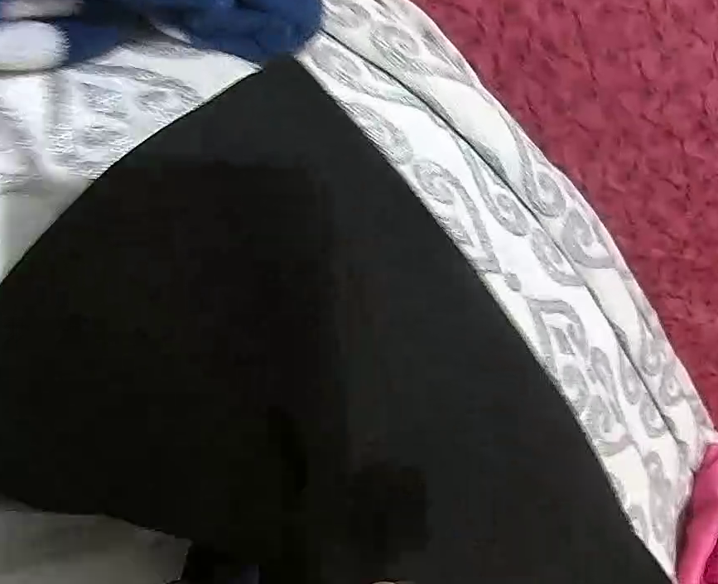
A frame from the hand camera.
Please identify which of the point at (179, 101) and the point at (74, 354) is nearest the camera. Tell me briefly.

It looks like the point at (74, 354) is nearer.

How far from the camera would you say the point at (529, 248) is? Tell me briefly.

Estimated at 25.3cm.

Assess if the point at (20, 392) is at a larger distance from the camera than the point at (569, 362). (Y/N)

N

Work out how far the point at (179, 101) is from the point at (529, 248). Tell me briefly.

approx 17.8cm

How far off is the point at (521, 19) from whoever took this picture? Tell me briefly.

Close to 26.5cm.

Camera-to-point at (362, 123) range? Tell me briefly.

21.3cm.

